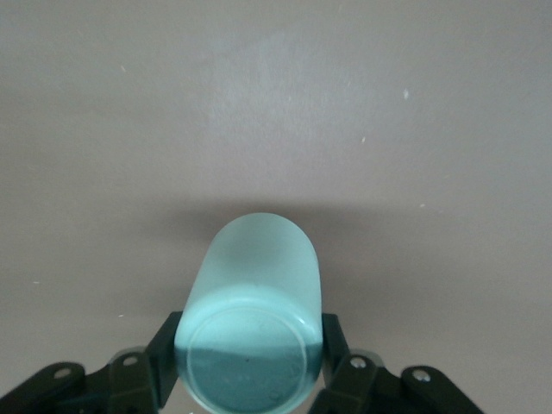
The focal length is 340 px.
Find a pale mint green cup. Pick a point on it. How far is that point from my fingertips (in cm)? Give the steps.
Where the fingertips would meet: pixel (256, 329), depth ~ 16.4 cm
Pale mint green cup: pixel (247, 340), depth ~ 11.9 cm
Ahead = object depth - fingertip depth = 11.9 - 16.4 = -4.5 cm
Right of the fingertips ~ 0.0 cm
Down from the fingertips ~ -1.3 cm
Distance = sqrt(ahead**2 + right**2 + down**2) = sqrt((-4.5)**2 + 0.0**2 + (-1.3)**2) = 4.7 cm
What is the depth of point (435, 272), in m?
0.246
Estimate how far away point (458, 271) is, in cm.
24.6
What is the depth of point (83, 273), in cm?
25.2
